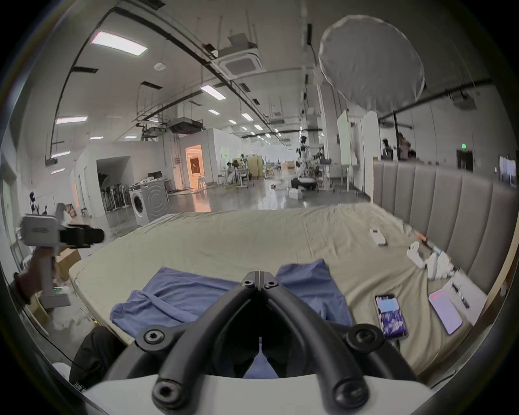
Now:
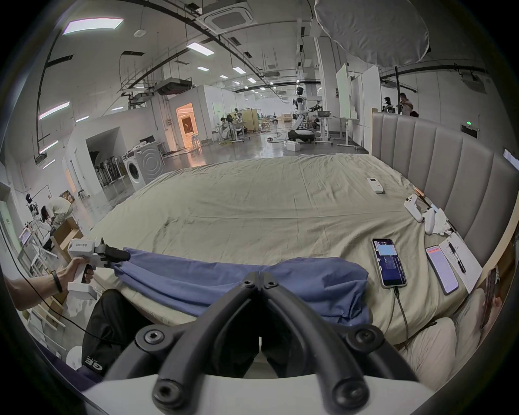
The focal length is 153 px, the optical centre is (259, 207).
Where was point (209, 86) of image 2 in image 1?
[218, 130]
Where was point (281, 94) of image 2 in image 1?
[286, 141]
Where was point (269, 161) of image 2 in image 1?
[272, 214]
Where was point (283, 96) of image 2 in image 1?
[287, 143]
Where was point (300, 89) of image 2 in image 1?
[303, 138]
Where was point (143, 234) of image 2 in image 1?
[143, 277]
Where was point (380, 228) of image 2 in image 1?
[382, 283]
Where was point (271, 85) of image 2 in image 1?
[276, 132]
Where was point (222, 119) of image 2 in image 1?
[228, 164]
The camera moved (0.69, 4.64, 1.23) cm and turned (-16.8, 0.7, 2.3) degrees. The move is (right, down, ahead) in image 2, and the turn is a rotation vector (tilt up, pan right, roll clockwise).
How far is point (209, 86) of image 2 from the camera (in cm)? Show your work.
In image 1: (218, 130)
Lens distortion: too large to triangulate
Depth: about 555.1 cm
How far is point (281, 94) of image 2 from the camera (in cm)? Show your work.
In image 1: (286, 141)
Lens distortion: too large to triangulate
Depth: about 587.7 cm
